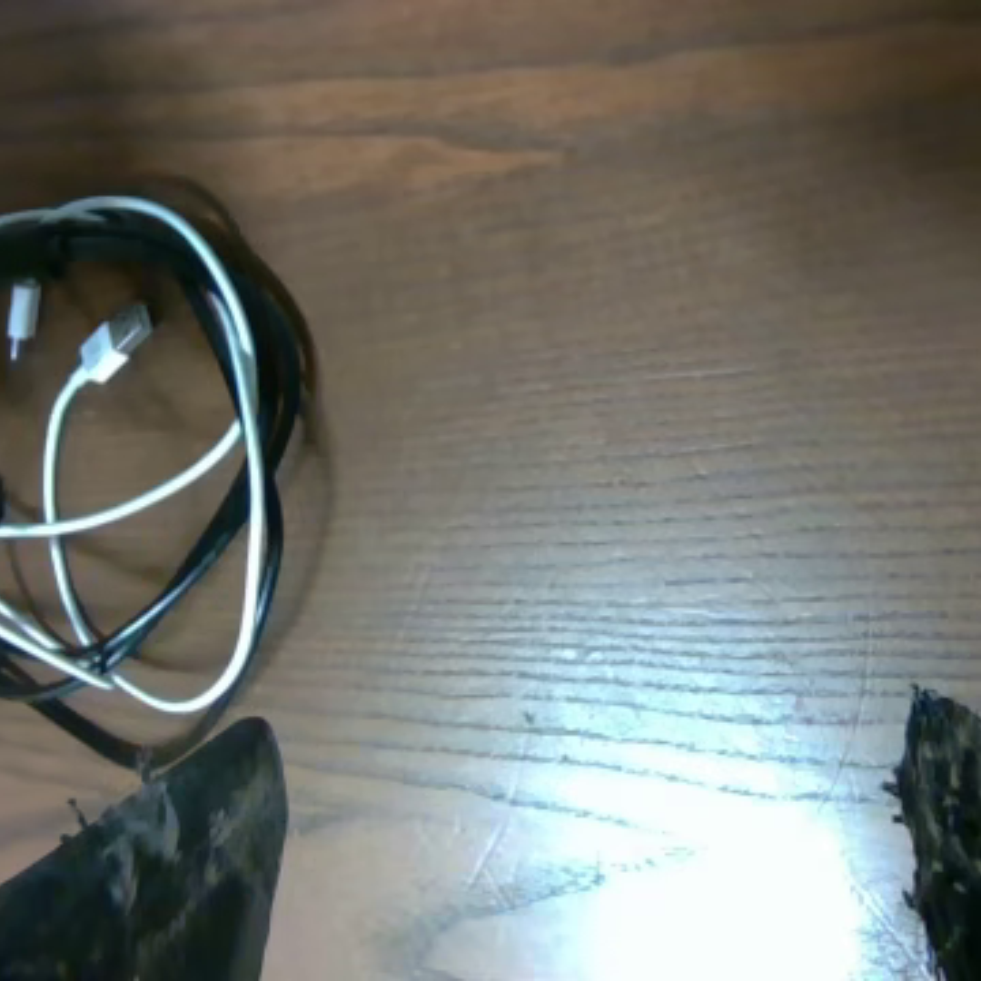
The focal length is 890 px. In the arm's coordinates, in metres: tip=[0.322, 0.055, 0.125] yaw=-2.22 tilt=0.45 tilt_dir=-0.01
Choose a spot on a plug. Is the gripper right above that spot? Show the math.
Plug: pixel (121, 336)
Where the gripper would land: (720, 591)
Offset right in the picture ~ -0.176 m
Offset up in the picture ~ 0.067 m
Picture right, in the arm's axes = (cos(yaw), sin(yaw)) = (cos(-2.22), sin(-2.22)) = (-0.605, -0.797)
Picture up, in the arm's axes = (-sin(yaw), cos(yaw)) = (0.797, -0.605)
Move = offset right * picture right + offset up * picture up = -0.176 * (-0.605, -0.797) + 0.067 * (0.797, -0.605) = (0.160, 0.100) m
Target = tip + move = (0.322, 0.055) + (0.160, 0.100) = (0.482, 0.155) m
Distance to move = sqrt(0.160**2 + 0.100**2) = 0.189 m
Lined up (within 0.02 m)? 0.189 >= 0.02, so no
